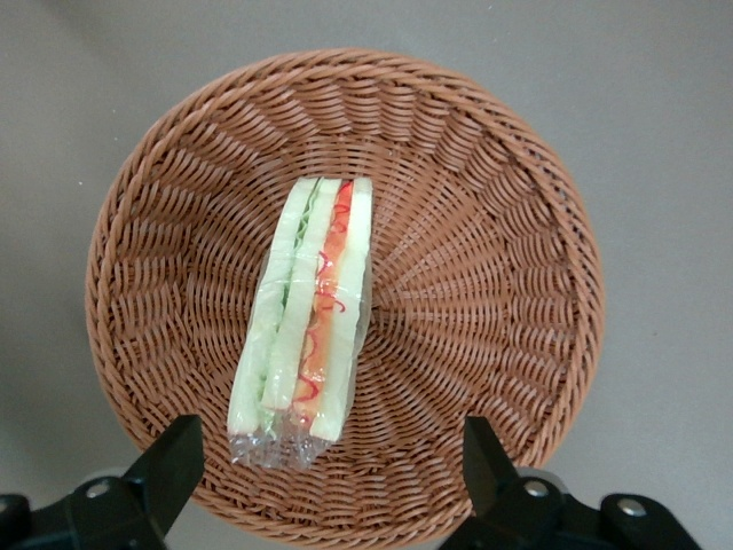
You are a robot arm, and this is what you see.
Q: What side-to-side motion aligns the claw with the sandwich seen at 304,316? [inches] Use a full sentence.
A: Laterally, the sandwich seen at 304,316 lies away from the gripper tips by 0.7 inches left.
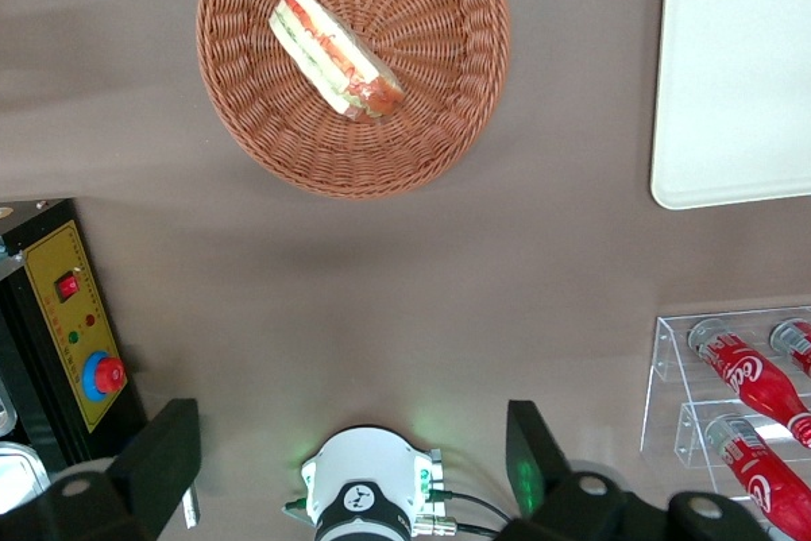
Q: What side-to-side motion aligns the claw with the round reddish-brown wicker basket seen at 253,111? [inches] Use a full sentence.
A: Laterally, the round reddish-brown wicker basket seen at 253,111 lies away from the gripper tips by 5.2 inches left.
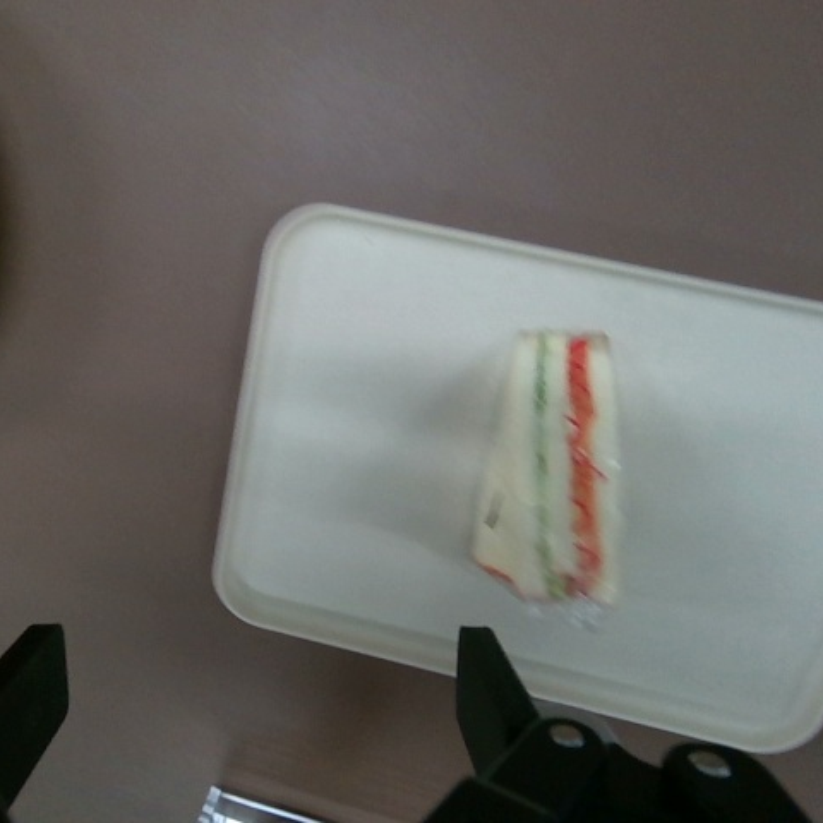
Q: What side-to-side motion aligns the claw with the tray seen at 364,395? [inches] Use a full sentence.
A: Laterally, the tray seen at 364,395 lies away from the gripper tips by 1.6 inches right.
